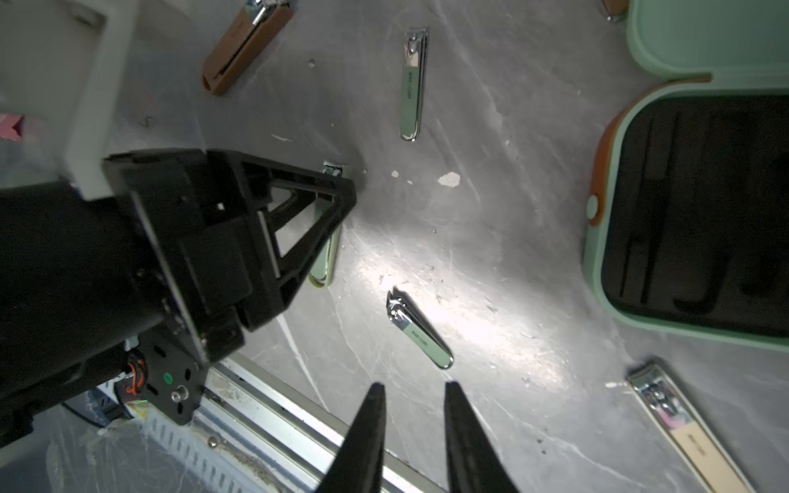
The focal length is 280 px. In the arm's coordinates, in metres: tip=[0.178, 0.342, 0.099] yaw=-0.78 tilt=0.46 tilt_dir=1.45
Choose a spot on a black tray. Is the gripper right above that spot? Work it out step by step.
Black tray: pixel (700, 204)
Spot straight below the gripper: (442, 311)
Gap right in the picture ≈ 0.122 m
Gap up in the picture ≈ 0.064 m
Picture right, in the arm's axes = (cos(yaw), sin(yaw)) = (cos(-0.78), sin(-0.78)) = (0.711, -0.703)
Picture up, in the arm's axes = (-sin(yaw), cos(yaw)) = (0.703, 0.711)
Move = gap right × picture right + gap up × picture up = 0.122 × (0.711, -0.703) + 0.064 × (0.703, 0.711) = (0.132, -0.040) m
Target = tip + move = (0.178, 0.342) + (0.132, -0.040) = (0.310, 0.302) m
Length of the move = √(0.132² + (-0.040)²) = 0.138 m
Lined up (within 0.02 m)? 0.138 ≥ 0.02, so no
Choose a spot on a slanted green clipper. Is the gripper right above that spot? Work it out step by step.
Slanted green clipper: pixel (420, 330)
Spot straight below the gripper: (442, 311)
Gap right in the picture ≈ -0.014 m
Gap up in the picture ≈ -0.014 m
Picture right, in the arm's axes = (cos(yaw), sin(yaw)) = (cos(-0.78), sin(-0.78)) = (0.711, -0.703)
Picture up, in the arm's axes = (-sin(yaw), cos(yaw)) = (0.703, 0.711)
Move = gap right × picture right + gap up × picture up = -0.014 × (0.711, -0.703) + (-0.014) × (0.703, 0.711) = (-0.020, 0.000) m
Target = tip + move = (0.178, 0.342) + (-0.020, 0.000) = (0.158, 0.342) m
Length of the move = √((-0.020)² + 0.000²) = 0.02000 m
Lined up (within 0.02 m)? 0.02000 ≥ 0.02, so no
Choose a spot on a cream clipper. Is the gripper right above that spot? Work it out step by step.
Cream clipper: pixel (692, 431)
Spot straight below the gripper: (442, 311)
Gap right in the picture ≈ 0.137 m
Gap up in the picture ≈ -0.050 m
Picture right, in the arm's axes = (cos(yaw), sin(yaw)) = (cos(-0.78), sin(-0.78)) = (0.711, -0.703)
Picture up, in the arm's axes = (-sin(yaw), cos(yaw)) = (0.703, 0.711)
Move = gap right × picture right + gap up × picture up = 0.137 × (0.711, -0.703) + (-0.050) × (0.703, 0.711) = (0.062, -0.132) m
Target = tip + move = (0.178, 0.342) + (0.062, -0.132) = (0.240, 0.210) m
Length of the move = √(0.062² + (-0.132)²) = 0.146 m
Lined up (within 0.02 m)? 0.146 ≥ 0.02, so no
